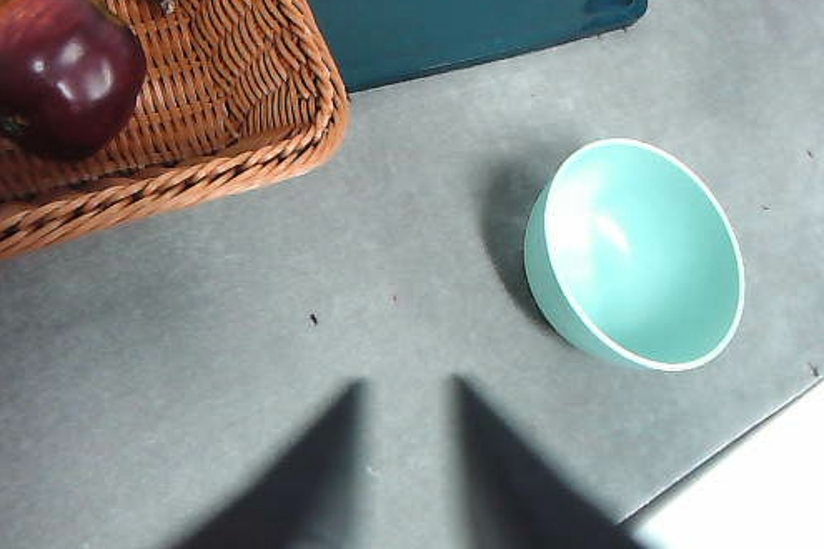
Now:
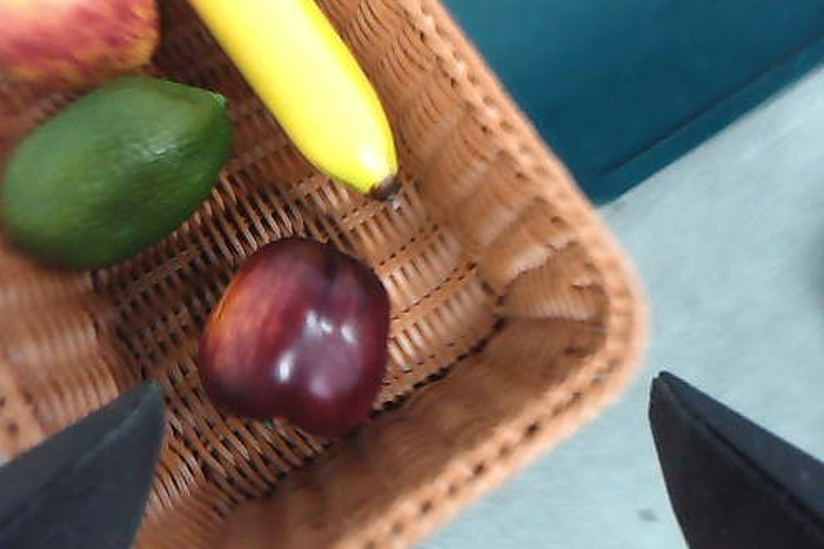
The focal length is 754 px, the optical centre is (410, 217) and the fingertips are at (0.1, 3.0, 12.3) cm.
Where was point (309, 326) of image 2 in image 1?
[74, 37]
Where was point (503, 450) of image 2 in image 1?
[209, 175]
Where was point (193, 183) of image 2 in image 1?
out of view
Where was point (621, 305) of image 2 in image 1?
[332, 108]
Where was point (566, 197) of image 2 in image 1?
[312, 27]
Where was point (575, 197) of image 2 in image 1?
[318, 31]
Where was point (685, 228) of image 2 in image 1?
[393, 128]
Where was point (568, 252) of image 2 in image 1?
[304, 69]
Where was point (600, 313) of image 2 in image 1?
[315, 114]
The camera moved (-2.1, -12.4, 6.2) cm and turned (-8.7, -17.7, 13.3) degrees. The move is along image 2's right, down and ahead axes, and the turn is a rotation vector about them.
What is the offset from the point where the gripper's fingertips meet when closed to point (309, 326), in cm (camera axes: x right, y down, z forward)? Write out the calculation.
Match in image 1: (74, 37)
Lens distortion: small
Without the rotation = (74, 37) rotated by (8.7, 17.7, -13.3) degrees = (275, -13)
Shift in y = -13 - 326 = -339 px
Pixels from centre = -13 - 217 = -230 px
Depth = (focal length * move down - pixels from centre * move ahead) / shift = (754 * (-12.4) - (-230) * 6.2) / (-339) = (-9349.6 - (-1426)) / (-339) = -7923.6 / (-339) = 23.4 cm
Right of the camera = (x - centre x) * depth / focal length = (309 - 410) * 23.4 / 754 = -3.1 cm
Down from the camera = (y - centre y) * depth / focal length = (326 - 217) * 23.4 / 754 = 3.4 cm
Offset = (right, down, depth) - fingertips = (-3.1, 3.4, 23.4) - (0.1, 3.0, 12.3) = (-3.2, 0.4, 11.1) cm
Between the fingers? no
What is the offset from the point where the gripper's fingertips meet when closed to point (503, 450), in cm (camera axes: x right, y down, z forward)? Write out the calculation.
Match in image 1: (209, 175)
Lens distortion: small
Without the rotation = (209, 175) rotated by (8.7, 17.7, -13.3) degrees = (426, 82)
Shift in y = 82 - 450 = -368 px
Pixels from centre = 82 - 217 = -135 px
Depth = (focal length * move down - pixels from centre * move ahead) / shift = (754 * (-12.4) - (-135) * 6.2) / (-368) = (-9349.6 - (-837)) / (-368) = -8512.6 / (-368) = 23.1 cm
Right of the camera = (x - centre x) * depth / focal length = (503 - 410) * 23.1 / 754 = 2.8 cm
Down from the camera = (y - centre y) * depth / focal length = (450 - 217) * 23.1 / 754 = 7.1 cm
Offset = (right, down, depth) - fingertips = (2.8, 7.1, 23.1) - (0.1, 3.0, 12.3) = (2.7, 4.1, 10.8) cm
Between the fingers? no
